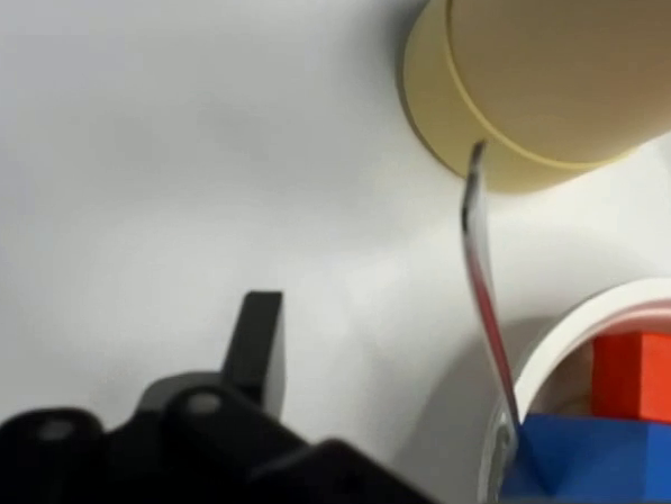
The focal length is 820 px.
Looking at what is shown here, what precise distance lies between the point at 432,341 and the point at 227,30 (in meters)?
0.141

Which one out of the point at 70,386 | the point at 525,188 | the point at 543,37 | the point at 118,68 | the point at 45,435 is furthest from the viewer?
the point at 525,188

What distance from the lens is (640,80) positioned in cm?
22.6

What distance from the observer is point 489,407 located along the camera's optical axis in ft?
1.041

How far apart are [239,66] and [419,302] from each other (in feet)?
0.369

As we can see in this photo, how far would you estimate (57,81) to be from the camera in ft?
0.952

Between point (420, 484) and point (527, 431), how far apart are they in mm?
48

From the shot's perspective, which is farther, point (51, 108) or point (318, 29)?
point (318, 29)

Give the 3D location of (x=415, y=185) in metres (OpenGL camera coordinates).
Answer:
(0.031, 0.026, -0.323)

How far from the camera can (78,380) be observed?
0.277 meters

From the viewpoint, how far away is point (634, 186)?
0.353 metres

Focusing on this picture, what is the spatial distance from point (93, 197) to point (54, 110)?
0.033 metres

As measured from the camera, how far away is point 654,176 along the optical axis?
356mm

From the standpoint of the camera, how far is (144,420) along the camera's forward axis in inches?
4.77

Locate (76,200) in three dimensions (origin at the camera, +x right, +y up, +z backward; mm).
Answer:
(-89, 18, -286)

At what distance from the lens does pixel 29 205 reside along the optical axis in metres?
0.281

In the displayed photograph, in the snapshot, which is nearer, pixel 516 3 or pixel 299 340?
pixel 516 3

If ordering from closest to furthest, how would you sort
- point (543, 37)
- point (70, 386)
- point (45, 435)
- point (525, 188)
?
point (45, 435), point (543, 37), point (70, 386), point (525, 188)

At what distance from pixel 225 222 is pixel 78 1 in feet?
0.314

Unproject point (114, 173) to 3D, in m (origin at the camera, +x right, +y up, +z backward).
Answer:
(-0.078, 0.028, -0.290)

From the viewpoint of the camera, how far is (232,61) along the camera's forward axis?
30.9 cm

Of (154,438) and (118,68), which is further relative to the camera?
(118,68)

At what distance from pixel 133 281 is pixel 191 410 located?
18.0 centimetres
